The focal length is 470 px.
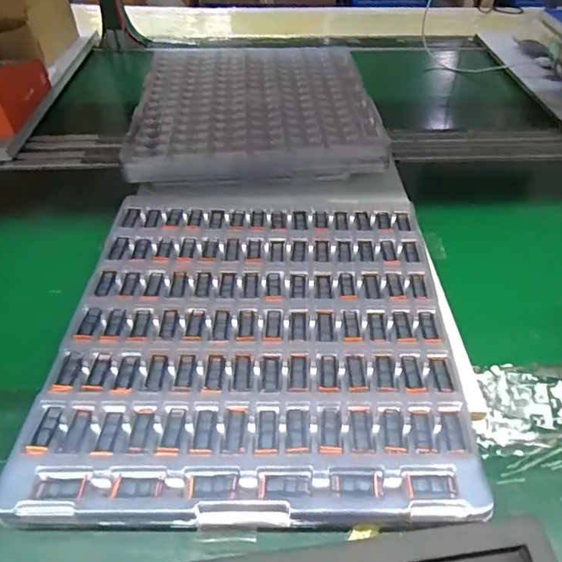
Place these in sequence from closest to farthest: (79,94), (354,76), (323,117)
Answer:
(323,117) < (354,76) < (79,94)

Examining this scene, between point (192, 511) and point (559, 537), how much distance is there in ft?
1.004

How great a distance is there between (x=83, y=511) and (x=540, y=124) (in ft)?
3.414

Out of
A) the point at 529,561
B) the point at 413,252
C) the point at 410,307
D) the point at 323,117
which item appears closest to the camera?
the point at 529,561

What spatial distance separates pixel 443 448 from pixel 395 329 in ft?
0.418

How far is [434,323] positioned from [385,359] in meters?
0.073

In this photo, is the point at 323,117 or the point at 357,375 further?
the point at 323,117

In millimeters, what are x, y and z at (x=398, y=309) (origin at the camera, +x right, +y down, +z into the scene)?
(131, 30, 517)

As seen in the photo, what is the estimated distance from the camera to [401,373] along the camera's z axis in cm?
46.7

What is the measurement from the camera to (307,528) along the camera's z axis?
400 mm

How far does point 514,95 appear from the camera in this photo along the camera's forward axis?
1000 mm

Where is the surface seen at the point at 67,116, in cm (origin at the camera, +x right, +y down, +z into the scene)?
(-43.8, -34.1, 97.7)

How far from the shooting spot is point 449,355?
47.4 centimetres

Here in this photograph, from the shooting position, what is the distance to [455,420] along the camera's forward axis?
0.434 meters

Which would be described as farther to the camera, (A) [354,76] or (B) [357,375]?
(A) [354,76]

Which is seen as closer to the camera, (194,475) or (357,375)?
(194,475)

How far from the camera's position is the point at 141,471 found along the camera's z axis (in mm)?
414

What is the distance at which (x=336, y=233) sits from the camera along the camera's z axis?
600mm

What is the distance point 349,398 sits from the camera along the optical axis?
44.9 centimetres

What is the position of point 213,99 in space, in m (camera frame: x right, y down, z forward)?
(-0.111, -0.304, 0.772)

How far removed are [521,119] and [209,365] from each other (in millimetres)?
901

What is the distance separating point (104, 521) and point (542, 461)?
0.388 meters

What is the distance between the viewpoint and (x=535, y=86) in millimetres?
964
